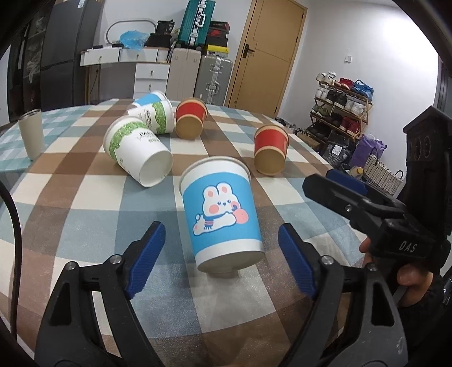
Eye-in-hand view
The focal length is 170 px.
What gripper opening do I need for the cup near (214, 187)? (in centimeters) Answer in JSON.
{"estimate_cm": 5.5}
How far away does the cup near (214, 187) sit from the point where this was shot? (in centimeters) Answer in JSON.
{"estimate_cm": 13.4}
